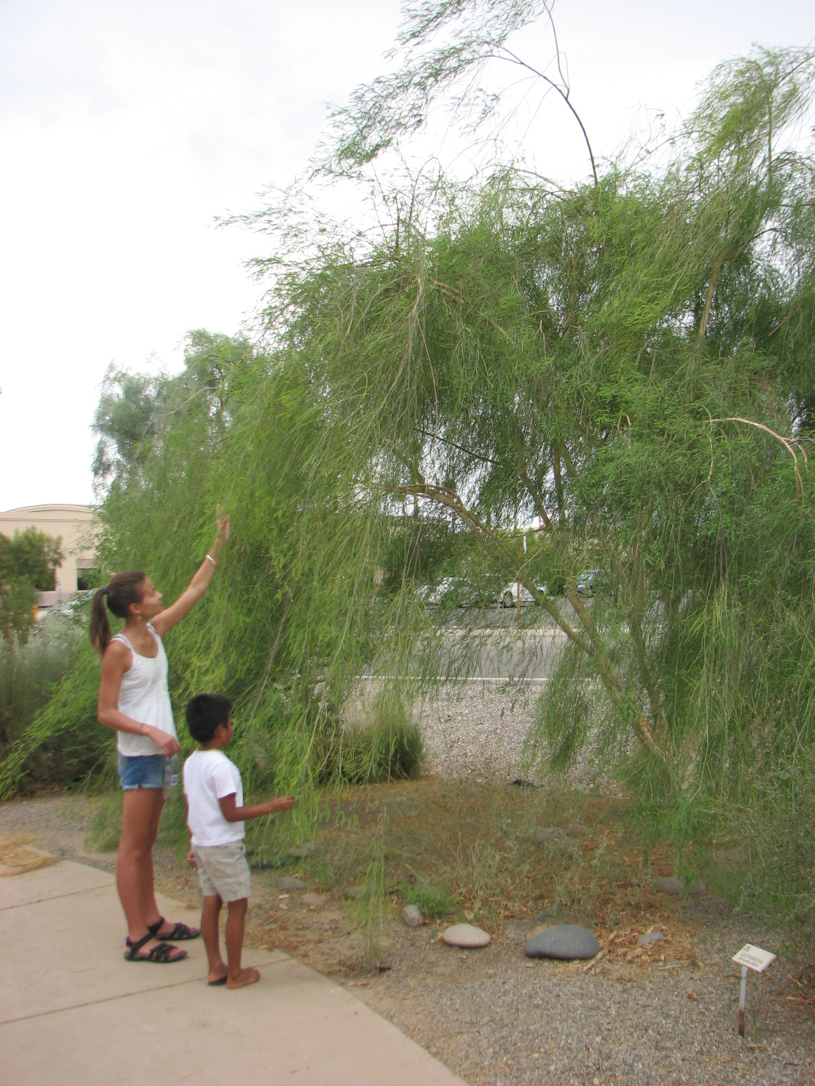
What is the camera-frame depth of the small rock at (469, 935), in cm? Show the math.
Edge pixels: (441, 936), (490, 936)
True size parallel to the image plane ≈ 22.6 cm
Size in the image = 490 - 441 = 49 px
Focal length ≈ 890 px
Depth = focal length × true size / size in the image = 890 × 22.6 / 49 = 410.5 cm
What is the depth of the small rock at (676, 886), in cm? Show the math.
Edge pixels: (652, 883), (707, 889)
True size parallel to the image plane ≈ 29.5 cm
Size in the image = √((707 - 652)² + (889 - 883)²) = 55 px
Depth = focal length × true size / size in the image = 890 × 29.5 / 55 = 477.4 cm
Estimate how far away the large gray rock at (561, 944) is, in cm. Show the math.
Edge pixels: (525, 943), (598, 943)
True size parallel to the image plane ≈ 32.3 cm
Size in the image = 598 - 525 = 73 px
Depth = focal length × true size / size in the image = 890 × 32.3 / 73 = 393.8 cm
